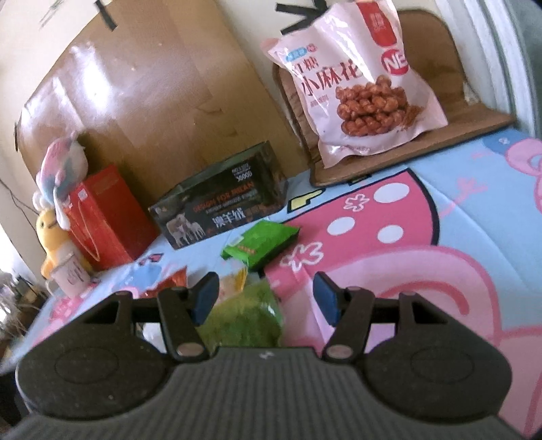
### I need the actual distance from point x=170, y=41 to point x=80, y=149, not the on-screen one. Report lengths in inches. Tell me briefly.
It comes to 12.4 in.

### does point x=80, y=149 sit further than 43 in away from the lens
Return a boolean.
False

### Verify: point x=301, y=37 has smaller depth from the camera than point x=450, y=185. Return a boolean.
False

